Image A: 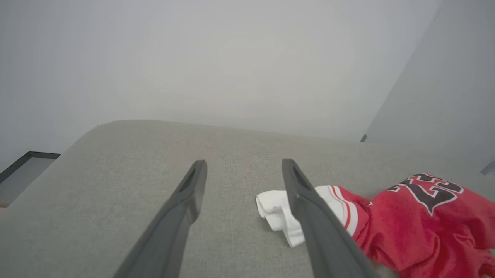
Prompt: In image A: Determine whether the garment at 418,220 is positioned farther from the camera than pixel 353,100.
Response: No

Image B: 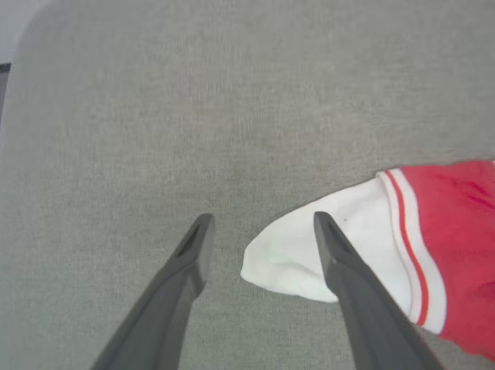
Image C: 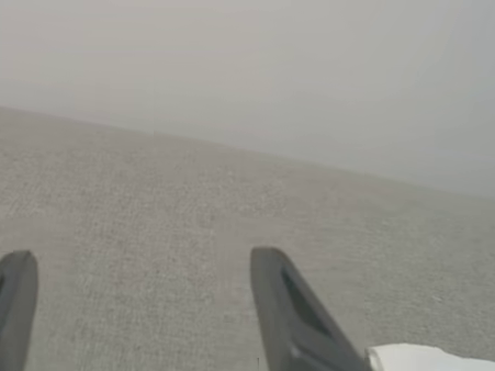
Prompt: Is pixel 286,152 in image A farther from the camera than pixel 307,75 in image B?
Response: Yes

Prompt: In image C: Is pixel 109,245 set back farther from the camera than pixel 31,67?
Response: No

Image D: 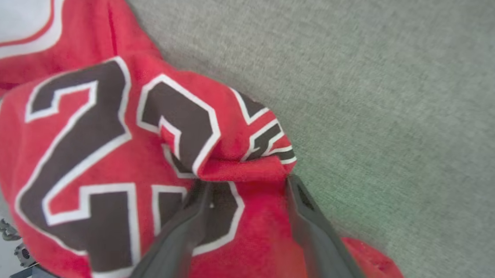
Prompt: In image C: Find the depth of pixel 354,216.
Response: Roughly 14.2 inches

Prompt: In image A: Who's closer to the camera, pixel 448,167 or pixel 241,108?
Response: Pixel 448,167

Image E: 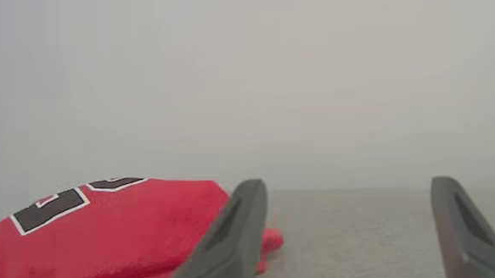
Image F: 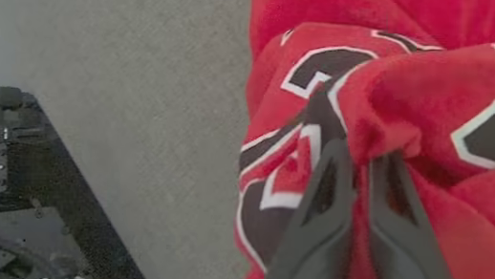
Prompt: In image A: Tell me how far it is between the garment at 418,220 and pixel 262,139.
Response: Roughly 11.2 inches

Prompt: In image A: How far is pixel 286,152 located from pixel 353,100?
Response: Roughly 18.4 inches

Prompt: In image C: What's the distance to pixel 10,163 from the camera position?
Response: Roughly 13.4 inches

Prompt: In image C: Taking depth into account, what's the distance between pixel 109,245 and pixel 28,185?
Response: Roughly 3.0 inches

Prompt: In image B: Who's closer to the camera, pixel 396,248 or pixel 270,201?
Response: Pixel 396,248

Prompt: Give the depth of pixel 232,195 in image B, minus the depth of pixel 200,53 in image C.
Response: -17.7 inches

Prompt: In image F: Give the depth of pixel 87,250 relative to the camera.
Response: Roughly 20.4 inches

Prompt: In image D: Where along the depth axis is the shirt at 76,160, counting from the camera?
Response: Roughly 2.5 inches

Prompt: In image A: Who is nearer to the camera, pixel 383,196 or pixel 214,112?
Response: Pixel 383,196

